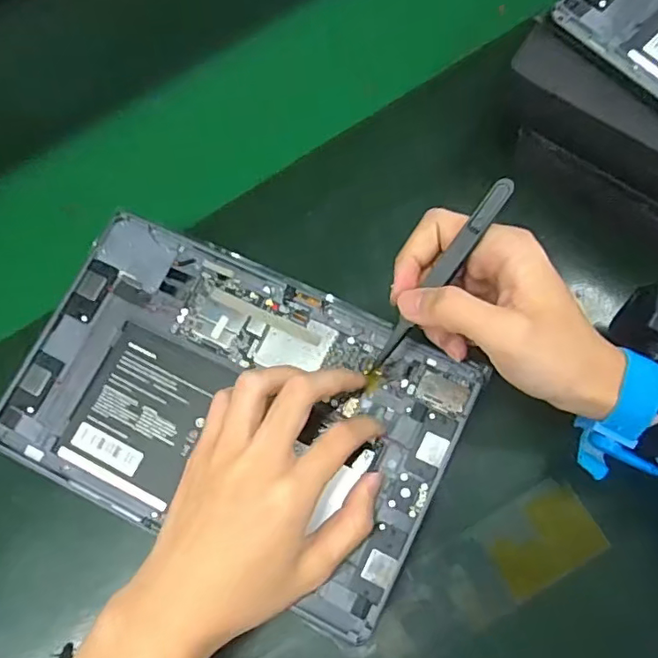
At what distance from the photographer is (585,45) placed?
31.9 cm

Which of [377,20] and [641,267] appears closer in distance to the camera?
[641,267]

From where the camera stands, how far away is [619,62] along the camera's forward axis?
0.313m

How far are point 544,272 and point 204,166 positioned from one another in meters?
0.295

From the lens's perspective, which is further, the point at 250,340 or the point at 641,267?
the point at 641,267

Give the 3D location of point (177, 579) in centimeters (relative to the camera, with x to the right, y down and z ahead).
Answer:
(-7.1, 11.8, 24.6)

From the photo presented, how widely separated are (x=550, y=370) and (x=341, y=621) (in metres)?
0.170

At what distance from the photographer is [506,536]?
1.046 feet

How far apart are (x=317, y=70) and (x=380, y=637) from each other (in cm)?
41.5

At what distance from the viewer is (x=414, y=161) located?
40.7cm

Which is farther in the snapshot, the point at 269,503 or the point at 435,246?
the point at 435,246

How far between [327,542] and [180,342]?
15.3cm

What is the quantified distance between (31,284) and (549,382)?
0.362m

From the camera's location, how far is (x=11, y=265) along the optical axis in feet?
1.342

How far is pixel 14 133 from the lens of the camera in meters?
0.505

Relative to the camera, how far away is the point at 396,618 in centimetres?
30.0

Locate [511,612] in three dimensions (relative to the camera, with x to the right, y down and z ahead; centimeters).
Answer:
(10.5, 16.5, 30.4)

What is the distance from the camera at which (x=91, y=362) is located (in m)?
0.336

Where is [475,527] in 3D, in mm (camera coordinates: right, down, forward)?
(88, 120, 318)

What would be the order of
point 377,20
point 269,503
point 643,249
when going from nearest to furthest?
point 269,503, point 643,249, point 377,20

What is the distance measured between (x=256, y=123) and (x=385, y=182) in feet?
0.420

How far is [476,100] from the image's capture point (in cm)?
41.5

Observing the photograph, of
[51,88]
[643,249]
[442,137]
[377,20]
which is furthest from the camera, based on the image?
[51,88]
